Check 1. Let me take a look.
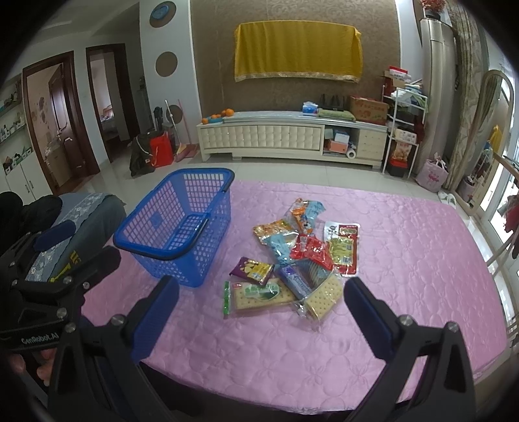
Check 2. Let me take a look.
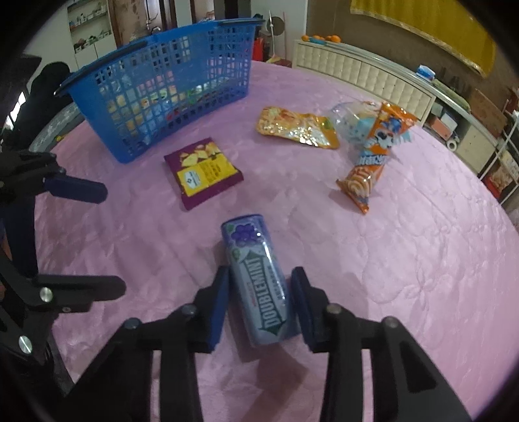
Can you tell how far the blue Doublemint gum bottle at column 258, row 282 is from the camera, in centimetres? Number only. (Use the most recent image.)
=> 10.9
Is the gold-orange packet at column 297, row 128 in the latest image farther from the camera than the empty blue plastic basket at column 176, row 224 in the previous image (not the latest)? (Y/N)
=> N.
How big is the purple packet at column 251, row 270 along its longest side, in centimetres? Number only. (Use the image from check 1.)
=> 7.2
